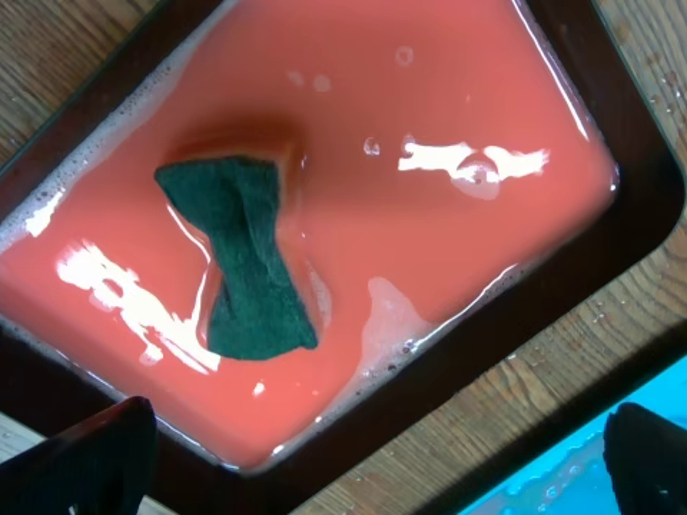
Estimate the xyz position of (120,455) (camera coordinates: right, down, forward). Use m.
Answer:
(-0.040, 0.036, 0.086)

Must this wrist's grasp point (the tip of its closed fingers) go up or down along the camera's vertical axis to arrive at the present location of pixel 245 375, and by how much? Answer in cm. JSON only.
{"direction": "down", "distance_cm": 2.6}

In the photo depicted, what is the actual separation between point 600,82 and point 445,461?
22.8 centimetres

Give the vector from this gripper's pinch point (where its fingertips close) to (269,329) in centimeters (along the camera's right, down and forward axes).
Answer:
(-3.8, -0.3, 10.8)

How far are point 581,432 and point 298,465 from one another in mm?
170

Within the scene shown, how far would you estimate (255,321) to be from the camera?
200mm

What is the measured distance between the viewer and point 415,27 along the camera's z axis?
6.98 inches

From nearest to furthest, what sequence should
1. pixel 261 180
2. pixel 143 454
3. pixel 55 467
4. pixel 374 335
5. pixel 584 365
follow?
pixel 55 467
pixel 143 454
pixel 261 180
pixel 374 335
pixel 584 365

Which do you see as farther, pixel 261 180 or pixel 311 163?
pixel 311 163

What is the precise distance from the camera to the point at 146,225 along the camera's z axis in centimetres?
20.7

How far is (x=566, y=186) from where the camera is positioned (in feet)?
0.676

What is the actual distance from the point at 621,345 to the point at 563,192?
11.2 centimetres

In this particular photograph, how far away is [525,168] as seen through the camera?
202 millimetres

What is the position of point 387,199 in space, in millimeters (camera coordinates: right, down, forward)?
(20, -26, 207)

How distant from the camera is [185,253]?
213 millimetres

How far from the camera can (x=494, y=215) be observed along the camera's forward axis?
8.31 inches

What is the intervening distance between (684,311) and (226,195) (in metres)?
0.253

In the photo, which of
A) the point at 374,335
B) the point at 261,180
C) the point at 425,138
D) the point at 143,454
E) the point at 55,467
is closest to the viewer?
the point at 55,467

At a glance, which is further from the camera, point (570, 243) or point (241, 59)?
point (570, 243)

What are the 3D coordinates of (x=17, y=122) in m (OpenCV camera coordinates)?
(-0.129, -0.054, 0.195)

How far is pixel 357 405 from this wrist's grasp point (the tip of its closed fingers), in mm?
161

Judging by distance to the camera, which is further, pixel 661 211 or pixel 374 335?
pixel 374 335

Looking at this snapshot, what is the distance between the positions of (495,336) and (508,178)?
0.074 metres

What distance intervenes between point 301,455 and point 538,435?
0.147m

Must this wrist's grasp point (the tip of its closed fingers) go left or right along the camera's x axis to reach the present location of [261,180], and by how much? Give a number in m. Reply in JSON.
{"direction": "left", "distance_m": 0.037}

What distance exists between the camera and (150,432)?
99 mm

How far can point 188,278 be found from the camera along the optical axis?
8.58 inches
